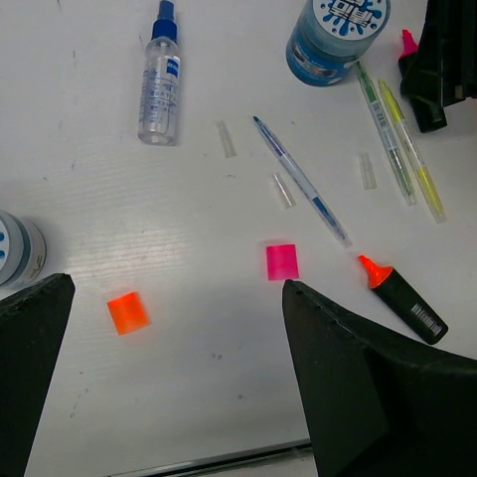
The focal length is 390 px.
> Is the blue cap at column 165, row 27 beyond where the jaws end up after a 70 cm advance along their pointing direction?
no
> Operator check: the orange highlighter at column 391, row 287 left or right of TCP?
right
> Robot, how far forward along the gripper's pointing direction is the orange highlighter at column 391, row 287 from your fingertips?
approximately 4.0 in
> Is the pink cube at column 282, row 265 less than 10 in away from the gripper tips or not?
yes
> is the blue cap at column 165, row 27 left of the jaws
yes
